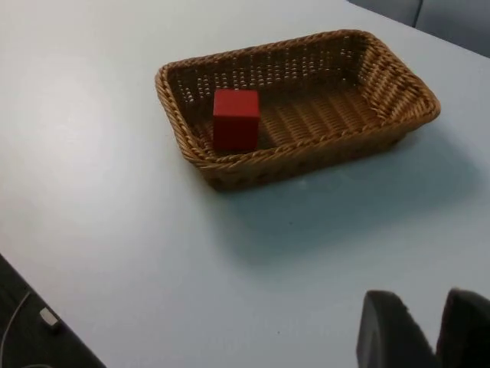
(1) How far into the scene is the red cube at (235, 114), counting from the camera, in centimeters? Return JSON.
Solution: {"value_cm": 52.8}
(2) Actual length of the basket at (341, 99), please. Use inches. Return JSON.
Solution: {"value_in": 11.9}
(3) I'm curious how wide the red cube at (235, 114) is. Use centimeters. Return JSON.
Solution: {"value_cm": 5.1}
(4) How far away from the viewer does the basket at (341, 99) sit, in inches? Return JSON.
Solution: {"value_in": 24.9}
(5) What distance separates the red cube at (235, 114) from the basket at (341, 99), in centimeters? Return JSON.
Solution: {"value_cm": 18.0}
